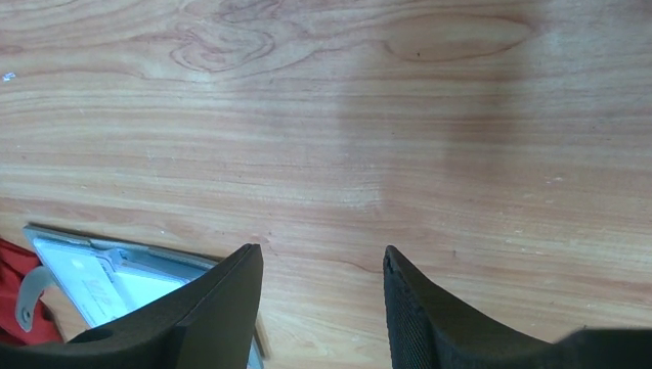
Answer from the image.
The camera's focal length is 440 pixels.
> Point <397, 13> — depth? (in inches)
About 5.5 inches.
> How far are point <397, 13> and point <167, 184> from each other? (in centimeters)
About 14.5 centimeters.
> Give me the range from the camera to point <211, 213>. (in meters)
About 0.227 meters.
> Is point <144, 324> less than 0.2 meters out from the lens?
Yes.
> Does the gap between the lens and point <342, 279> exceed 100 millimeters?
Yes.
